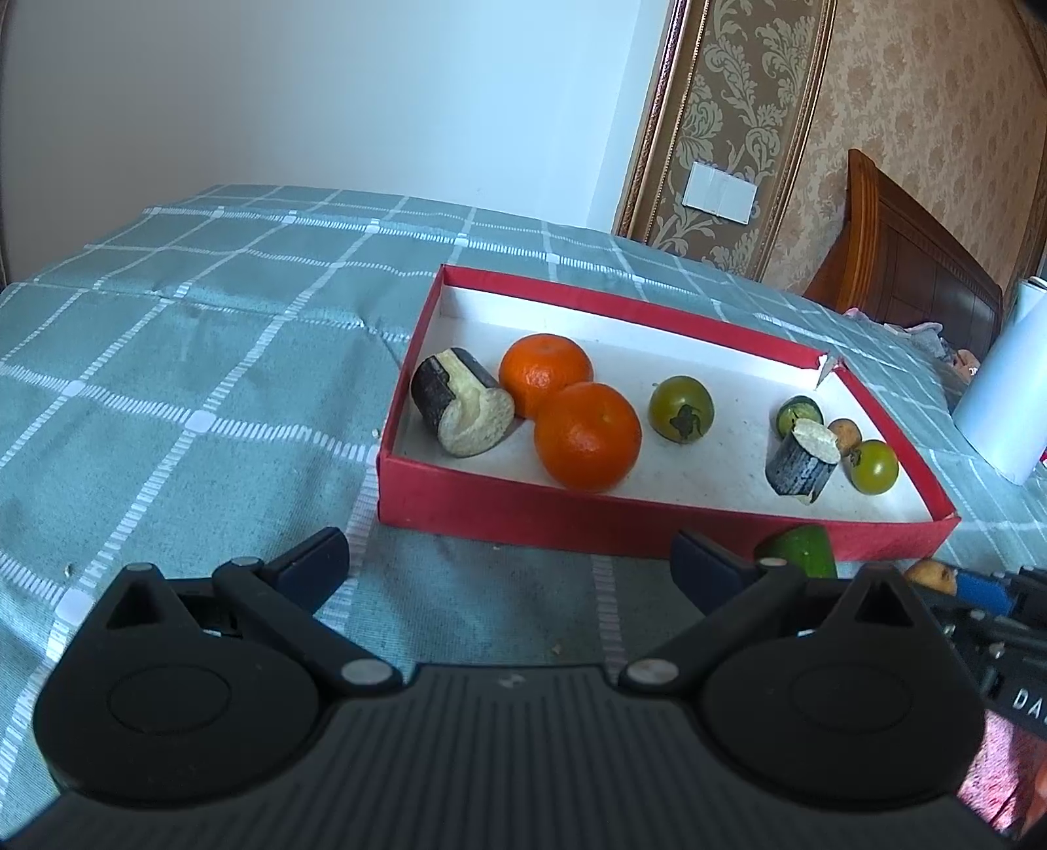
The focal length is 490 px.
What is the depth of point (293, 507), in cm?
16.4
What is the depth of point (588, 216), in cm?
86.6
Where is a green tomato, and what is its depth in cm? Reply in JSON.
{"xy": [681, 411], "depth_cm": 22.7}
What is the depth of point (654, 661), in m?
0.06
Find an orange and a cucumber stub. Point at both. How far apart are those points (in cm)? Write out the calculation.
Orange: at (587, 429), depth ≈ 18.3 cm
Cucumber stub: at (463, 405), depth ≈ 19.0 cm
Offset in the image plane ≈ 4.8 cm
Depth offset = 19.0 - 18.3 = 0.7 cm
Straight-line distance = √(offset in the image plane² + depth offset²) = √(4.8² + 0.7²) = 4.9 cm
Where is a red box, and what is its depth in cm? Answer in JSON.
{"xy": [499, 497], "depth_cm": 15.5}
